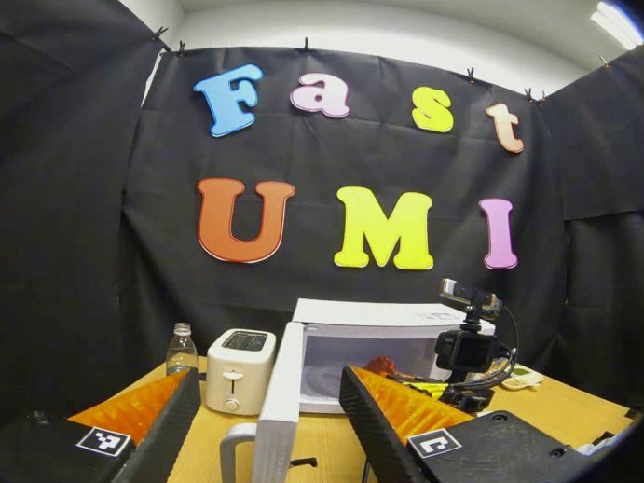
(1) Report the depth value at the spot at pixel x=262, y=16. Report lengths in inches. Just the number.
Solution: 39.6
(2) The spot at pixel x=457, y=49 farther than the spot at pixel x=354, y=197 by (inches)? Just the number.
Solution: 7.2
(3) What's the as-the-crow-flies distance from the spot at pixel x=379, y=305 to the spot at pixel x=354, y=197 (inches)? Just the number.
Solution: 16.7
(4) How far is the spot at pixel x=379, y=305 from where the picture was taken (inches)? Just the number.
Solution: 27.2
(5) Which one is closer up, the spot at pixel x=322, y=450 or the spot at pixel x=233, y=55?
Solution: spot at pixel x=322, y=450
